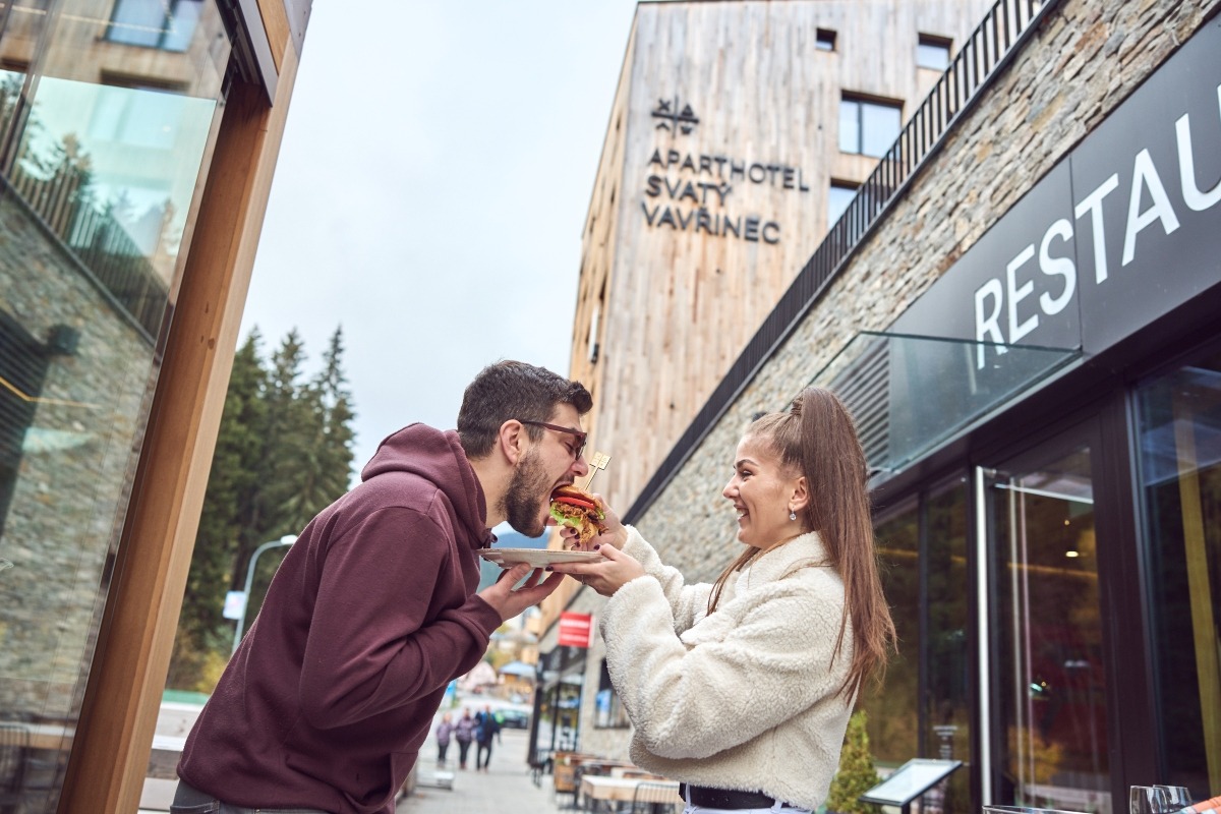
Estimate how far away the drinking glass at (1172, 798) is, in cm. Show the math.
Edge pixels: (1153, 787), (1191, 803)
True size ≈ 8.6 cm
Size in the image = sqrt((1191 - 1153)^2 + (803 - 787)^2) = 41 px
Focal length ≈ 950 px
Distance = focal length * true size / size in the image = 950 * 8.6 / 41 = 199.3 cm
